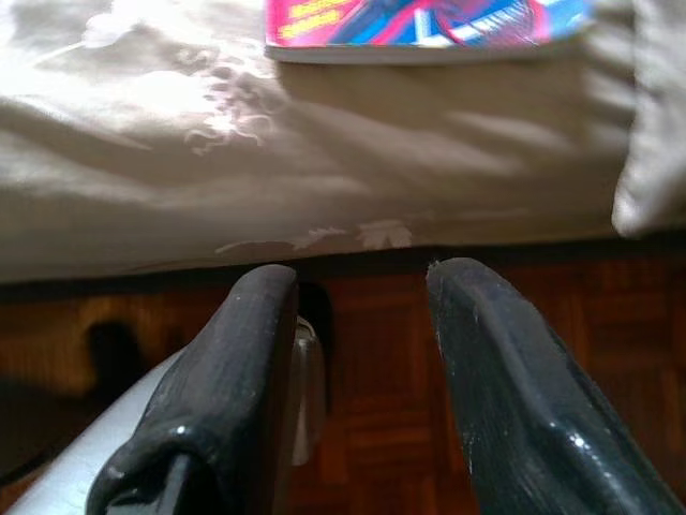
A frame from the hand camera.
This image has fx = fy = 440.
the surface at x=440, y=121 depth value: 22 centimetres
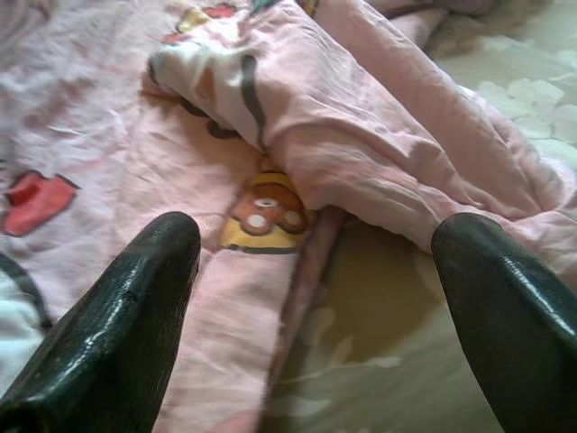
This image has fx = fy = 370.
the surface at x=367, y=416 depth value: 21 centimetres
